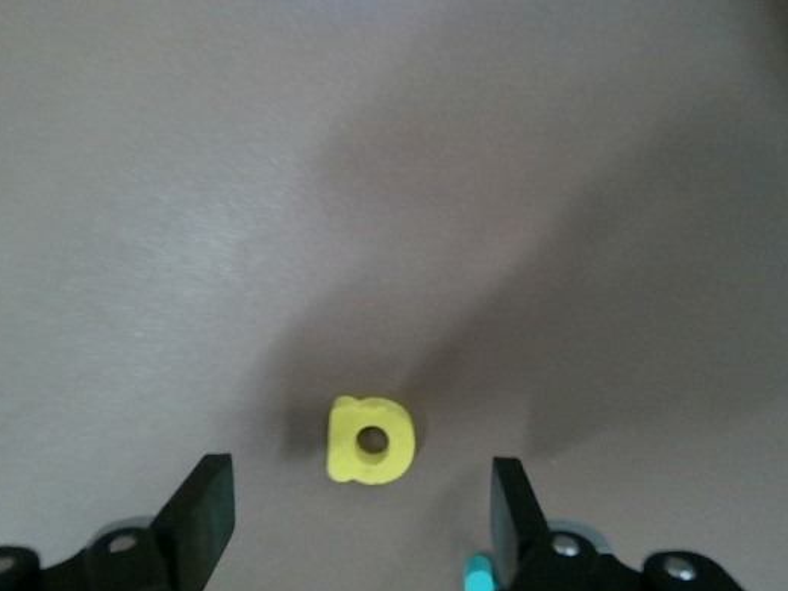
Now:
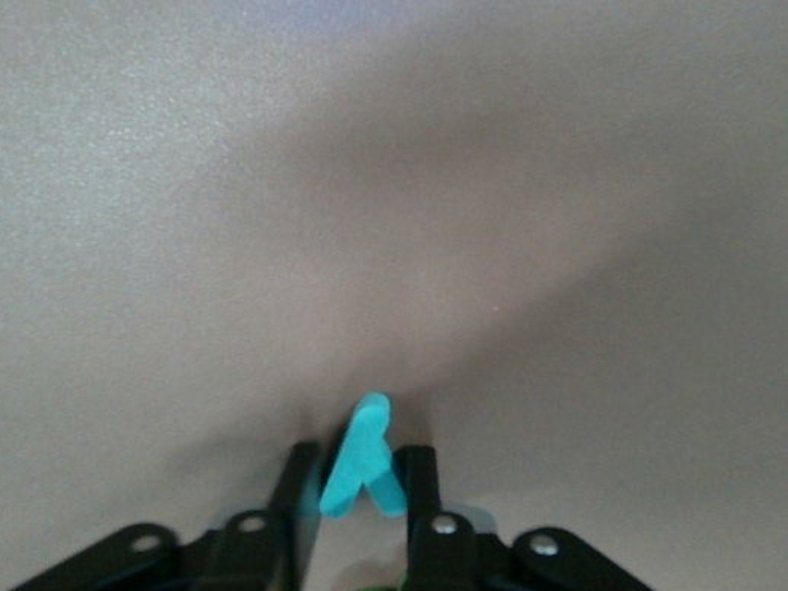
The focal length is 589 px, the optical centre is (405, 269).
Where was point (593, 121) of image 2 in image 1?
[584, 301]
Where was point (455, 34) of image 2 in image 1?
[454, 275]
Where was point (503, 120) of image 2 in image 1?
[513, 323]
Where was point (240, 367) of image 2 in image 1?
[372, 566]
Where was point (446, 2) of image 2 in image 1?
[440, 256]
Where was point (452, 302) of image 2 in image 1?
hidden
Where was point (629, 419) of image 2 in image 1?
[703, 518]
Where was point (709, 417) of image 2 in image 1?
[774, 497]
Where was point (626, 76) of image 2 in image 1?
[598, 260]
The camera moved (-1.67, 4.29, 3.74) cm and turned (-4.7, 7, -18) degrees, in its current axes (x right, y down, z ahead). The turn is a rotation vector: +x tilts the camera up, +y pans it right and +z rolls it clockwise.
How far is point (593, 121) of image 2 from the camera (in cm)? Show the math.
Same point in image 1: (584, 301)
Lens distortion: small
With the camera's turn undone = (584, 301) rotated by (4.7, -7, 18) degrees = (498, 294)
Parallax in y = 294 − 121 = 173 px
Pixels from centre = 294 − 269 = 25 px
Depth = (focal length × move down − pixels from centre × move ahead) / parallax = (589 × 4.29 − 25 × 3.74) / 173 = (2526.81 − 93.5) / 173 = 2433.31 / 173 = 14.1 cm
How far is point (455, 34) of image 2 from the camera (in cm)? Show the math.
Same point in image 1: (454, 275)
Lens distortion: small
With the camera's turn undone = (454, 275) rotated by (4.7, -7, 18) degrees = (386, 231)
Parallax in y = 231 − 34 = 197 px
Pixels from centre = 231 − 269 = -38 px
Depth = (focal length × move down − pixels from centre × move ahead) / parallax = (589 × 4.29 − (-38) × 3.74) / 197 = (2526.81 − (-142.12)) / 197 = 2668.93 / 197 = 13.5 cm
